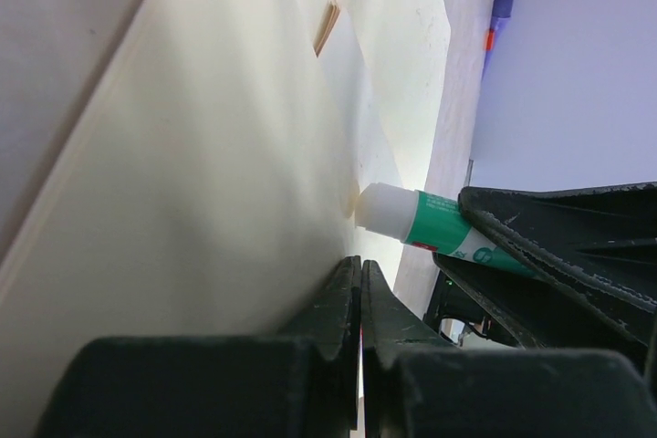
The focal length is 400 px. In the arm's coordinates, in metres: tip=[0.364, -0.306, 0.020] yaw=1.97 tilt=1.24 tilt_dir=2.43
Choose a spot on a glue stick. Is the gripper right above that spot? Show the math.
Glue stick: at (415, 216)
Spot straight below the gripper: (358, 270)
Offset right in the image ≈ -0.004 m
Offset up in the image ≈ 0.028 m
Image right, in the arm's axes = (cos(yaw), sin(yaw)) = (cos(1.97), sin(1.97)) = (-0.389, 0.921)
Image up, in the arm's axes = (-sin(yaw), cos(yaw)) = (-0.921, -0.389)
Move = offset right × image right + offset up × image up = -0.004 × (-0.389, 0.921) + 0.028 × (-0.921, -0.389) = (-0.024, -0.015) m
Target = tip + move = (0.364, -0.306) + (-0.024, -0.015) = (0.340, -0.321) m
Length of the move = √((-0.024)² + (-0.015)²) = 0.028 m
Lined up (within 0.02 m)? 0.028 ≥ 0.02, so no
